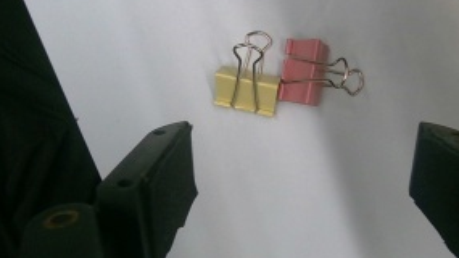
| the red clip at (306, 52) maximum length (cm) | 4 |
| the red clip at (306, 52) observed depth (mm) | 226 |
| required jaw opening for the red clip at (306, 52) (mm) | 27 |
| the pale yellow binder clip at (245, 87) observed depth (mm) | 229 |
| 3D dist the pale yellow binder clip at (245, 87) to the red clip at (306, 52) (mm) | 46 |
